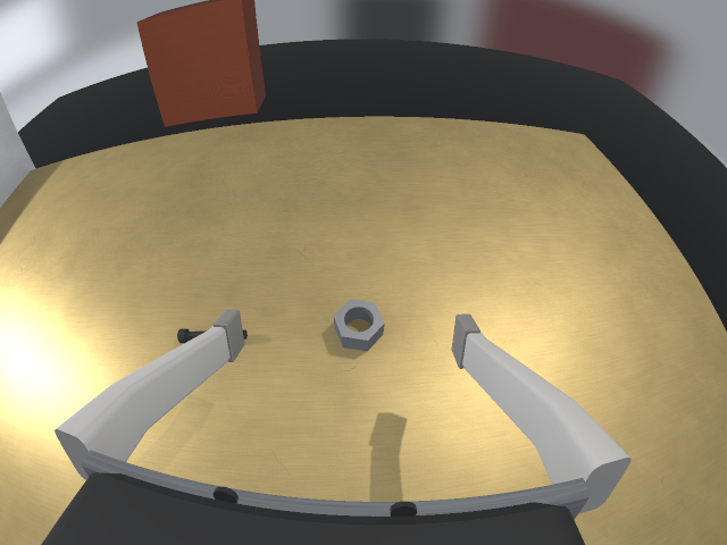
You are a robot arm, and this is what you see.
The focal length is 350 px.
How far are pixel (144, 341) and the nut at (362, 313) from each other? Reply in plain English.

My estimate is 5.8 in.

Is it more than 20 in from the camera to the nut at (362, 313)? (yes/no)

No.

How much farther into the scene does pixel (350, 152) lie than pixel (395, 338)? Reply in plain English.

That's about 5.2 in.

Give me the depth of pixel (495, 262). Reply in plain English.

Estimated at 9.6 in.

